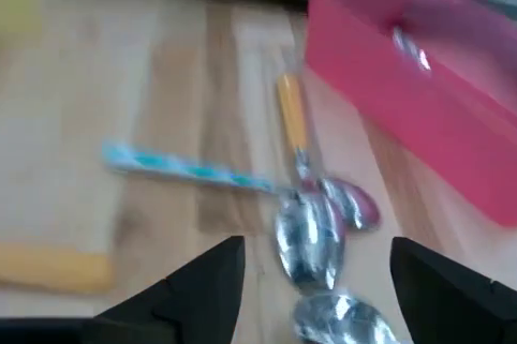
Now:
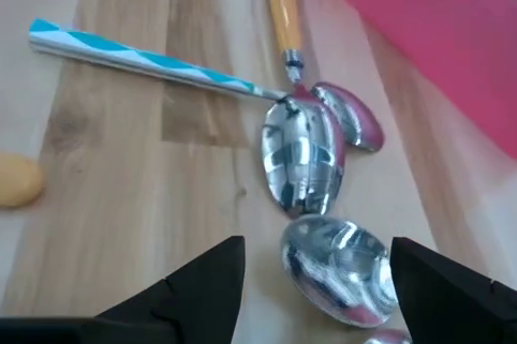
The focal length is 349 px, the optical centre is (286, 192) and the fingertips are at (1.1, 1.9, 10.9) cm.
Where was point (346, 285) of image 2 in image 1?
out of view
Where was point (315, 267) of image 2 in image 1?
[320, 335]
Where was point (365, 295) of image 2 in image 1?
out of view
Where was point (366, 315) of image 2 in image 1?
out of view
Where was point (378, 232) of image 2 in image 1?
[377, 300]
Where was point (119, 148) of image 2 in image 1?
[165, 241]
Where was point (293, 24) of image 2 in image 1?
[300, 125]
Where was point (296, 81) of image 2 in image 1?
[304, 177]
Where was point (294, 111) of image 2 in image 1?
[302, 203]
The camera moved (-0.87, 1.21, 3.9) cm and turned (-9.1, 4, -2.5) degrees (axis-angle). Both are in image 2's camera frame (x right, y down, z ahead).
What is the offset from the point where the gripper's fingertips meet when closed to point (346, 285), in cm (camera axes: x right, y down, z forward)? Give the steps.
Same point in image 1: out of view, so can't triangulate
Depth by eye ≈ 12.7 cm
Right of the camera = (x - centre x) · depth / focal length = (346 - 286) · 12.7 / 349 = 2.2 cm
Down from the camera = (y - centre y) · depth / focal length = (285 - 192) · 12.7 / 349 = 3.4 cm
Offset = (right, down, depth) - fingertips = (2.2, 3.4, 12.7) - (1.1, 1.9, 10.9) = (1.1, 1.5, 1.8) cm
If I closed now, would that point be between the fingertips? no
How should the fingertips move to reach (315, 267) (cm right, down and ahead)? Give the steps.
Same point in image 1: (320, 335)
Lens distortion: small
With the camera's turn undone = (320, 335) rotated by (9.1, -4, 2.5) degrees = (290, 274)
Disparity in x = 290 - 315 = -25 px
Pixels from centre = 290 - 286 = 4 px
Depth = (focal length · move right - pixels from centre · move ahead) / disparity = (349 · (-0.87) - 4 · 3.9) / (-25) = (-303.63 - 15.6) / (-25) = -319.23 / (-25) = 12.8 cm
Right of the camera = (x - centre x) · depth / focal length = (315 - 286) · 12.8 / 349 = 1.1 cm
Down from the camera = (y - centre y) · depth / focal length = (267 - 192) · 12.8 / 349 = 2.8 cm
Offset = (right, down, depth) - fingertips = (1.1, 2.8, 12.8) - (1.1, 1.9, 10.9) = (0.0, 0.9, 1.9) cm
If I closed now, would that point be between the fingertips? maybe
